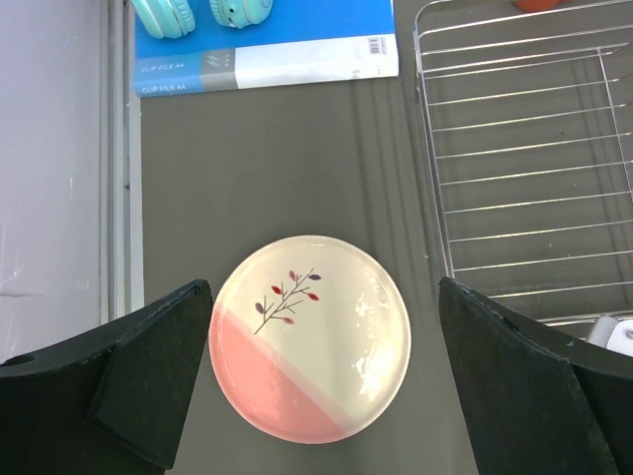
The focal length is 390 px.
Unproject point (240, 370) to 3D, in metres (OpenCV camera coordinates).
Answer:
(-0.079, 0.139, 0.410)

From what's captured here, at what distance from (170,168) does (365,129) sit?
0.232 m

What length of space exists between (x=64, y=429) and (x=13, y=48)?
0.480m

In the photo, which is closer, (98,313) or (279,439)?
(279,439)

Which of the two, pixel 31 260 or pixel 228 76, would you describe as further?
pixel 228 76

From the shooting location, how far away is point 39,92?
42.7cm

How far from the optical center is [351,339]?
40.5cm

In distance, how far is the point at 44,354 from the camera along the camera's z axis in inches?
3.16

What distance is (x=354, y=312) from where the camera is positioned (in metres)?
0.409

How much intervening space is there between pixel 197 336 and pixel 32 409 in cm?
7.5

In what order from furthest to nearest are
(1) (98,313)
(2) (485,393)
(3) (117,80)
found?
(3) (117,80)
(1) (98,313)
(2) (485,393)

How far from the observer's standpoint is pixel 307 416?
1.298ft

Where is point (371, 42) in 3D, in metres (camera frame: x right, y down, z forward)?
(0.063, -0.226, 0.451)

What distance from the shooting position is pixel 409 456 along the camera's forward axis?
15.29 inches

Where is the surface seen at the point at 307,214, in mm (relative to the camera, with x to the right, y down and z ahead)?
(-9, -25, 437)

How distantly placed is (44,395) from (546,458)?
92 mm

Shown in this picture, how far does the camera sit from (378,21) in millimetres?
456

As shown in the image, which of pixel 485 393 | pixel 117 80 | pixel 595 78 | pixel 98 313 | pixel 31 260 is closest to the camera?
pixel 485 393

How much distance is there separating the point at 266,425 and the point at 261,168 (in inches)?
10.85

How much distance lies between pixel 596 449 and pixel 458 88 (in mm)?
448

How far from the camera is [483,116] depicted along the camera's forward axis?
43.6cm

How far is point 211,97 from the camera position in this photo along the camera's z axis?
1.546 feet

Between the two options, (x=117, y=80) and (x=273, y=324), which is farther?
(x=117, y=80)
